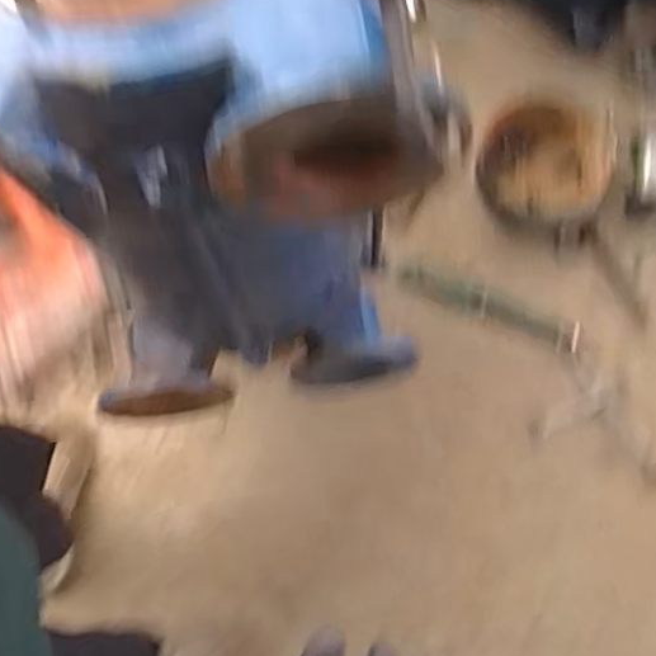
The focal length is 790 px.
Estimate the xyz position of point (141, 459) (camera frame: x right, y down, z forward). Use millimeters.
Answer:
(-325, 231, 1391)

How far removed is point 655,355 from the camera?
55.93 inches

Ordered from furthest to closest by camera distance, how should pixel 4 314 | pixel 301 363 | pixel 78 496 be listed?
pixel 78 496, pixel 301 363, pixel 4 314

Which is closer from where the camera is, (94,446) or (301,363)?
(301,363)

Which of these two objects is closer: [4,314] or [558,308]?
[4,314]

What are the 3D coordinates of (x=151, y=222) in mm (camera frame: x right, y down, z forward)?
(-151, -90, 684)

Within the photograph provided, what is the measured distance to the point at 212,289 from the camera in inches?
32.23

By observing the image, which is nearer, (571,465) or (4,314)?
(4,314)

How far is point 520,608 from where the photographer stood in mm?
1306

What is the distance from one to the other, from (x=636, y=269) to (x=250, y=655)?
0.981m

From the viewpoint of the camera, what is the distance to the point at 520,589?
52.07 inches

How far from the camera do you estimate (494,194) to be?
59.80 inches

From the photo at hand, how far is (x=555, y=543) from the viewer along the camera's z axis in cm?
134.9

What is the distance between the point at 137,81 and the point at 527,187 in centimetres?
108.1

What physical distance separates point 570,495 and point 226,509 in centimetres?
60.7

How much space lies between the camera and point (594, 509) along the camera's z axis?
1.356 metres

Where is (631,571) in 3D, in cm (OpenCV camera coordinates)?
(51.5, 41.4, 130.6)

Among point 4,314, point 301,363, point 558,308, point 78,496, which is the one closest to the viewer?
point 4,314

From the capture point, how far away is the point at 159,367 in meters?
1.045

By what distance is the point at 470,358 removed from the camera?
141.4 centimetres

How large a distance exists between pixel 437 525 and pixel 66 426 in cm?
65.1

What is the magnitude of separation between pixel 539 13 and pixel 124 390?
1.181 m

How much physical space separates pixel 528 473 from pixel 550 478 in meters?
0.039
